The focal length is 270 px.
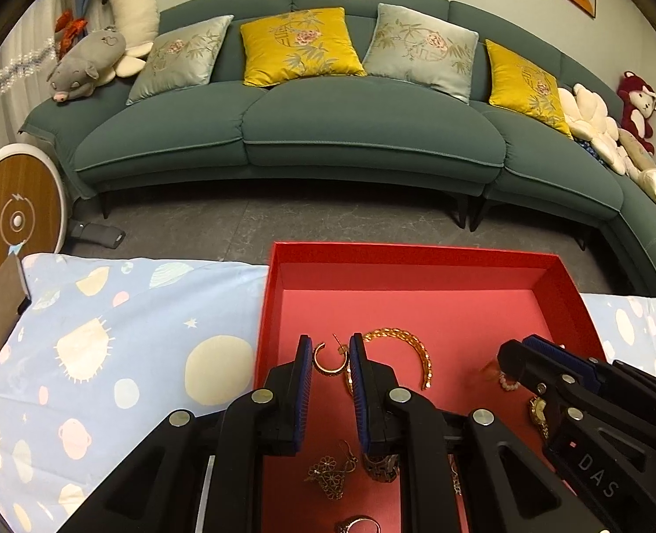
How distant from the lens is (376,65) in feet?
2.585

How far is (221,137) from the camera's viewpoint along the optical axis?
599 millimetres

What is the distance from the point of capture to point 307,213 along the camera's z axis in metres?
0.884

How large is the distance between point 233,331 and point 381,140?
0.568m

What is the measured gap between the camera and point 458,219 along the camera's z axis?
899mm

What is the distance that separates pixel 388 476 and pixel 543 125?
1172 millimetres

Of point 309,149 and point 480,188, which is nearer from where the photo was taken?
point 309,149

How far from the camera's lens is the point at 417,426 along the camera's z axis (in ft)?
0.201

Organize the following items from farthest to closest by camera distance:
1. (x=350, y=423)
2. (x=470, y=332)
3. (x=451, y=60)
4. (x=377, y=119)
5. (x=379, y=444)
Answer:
(x=451, y=60) > (x=377, y=119) > (x=470, y=332) > (x=350, y=423) > (x=379, y=444)

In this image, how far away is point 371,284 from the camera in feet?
0.649

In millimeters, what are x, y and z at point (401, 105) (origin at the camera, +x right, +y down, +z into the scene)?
(193, -430, 613)

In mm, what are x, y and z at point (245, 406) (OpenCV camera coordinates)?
(-25, 42, 71)

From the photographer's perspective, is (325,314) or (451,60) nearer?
(325,314)

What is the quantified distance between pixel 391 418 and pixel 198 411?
0.131m

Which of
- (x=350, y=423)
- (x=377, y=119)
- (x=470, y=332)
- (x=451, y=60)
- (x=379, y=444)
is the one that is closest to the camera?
(x=379, y=444)

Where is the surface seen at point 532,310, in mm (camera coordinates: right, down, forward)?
(186, 38, 194)

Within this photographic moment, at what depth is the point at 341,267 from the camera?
0.606 feet

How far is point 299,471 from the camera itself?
0.395ft

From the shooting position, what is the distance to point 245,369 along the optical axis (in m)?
0.162

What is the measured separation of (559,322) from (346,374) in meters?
0.189

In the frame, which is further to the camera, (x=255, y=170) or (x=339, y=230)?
(x=339, y=230)

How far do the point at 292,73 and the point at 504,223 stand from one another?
3.134ft

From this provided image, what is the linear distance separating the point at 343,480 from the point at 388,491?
1.07 inches
